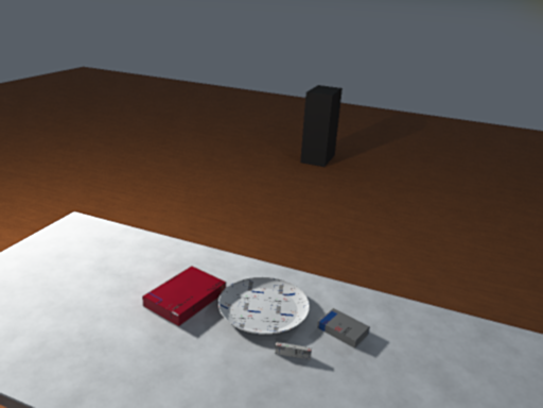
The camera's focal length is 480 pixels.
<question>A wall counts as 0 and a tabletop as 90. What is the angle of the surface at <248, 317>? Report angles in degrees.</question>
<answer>90 deg</answer>
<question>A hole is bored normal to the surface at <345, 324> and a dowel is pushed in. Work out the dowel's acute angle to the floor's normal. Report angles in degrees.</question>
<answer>0 deg</answer>
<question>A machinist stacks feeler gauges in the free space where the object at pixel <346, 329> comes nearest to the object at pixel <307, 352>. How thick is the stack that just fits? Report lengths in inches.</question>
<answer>3 in</answer>
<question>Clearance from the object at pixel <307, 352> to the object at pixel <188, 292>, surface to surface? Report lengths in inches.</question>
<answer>7 in</answer>
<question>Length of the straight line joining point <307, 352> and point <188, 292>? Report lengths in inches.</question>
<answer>11 in</answer>
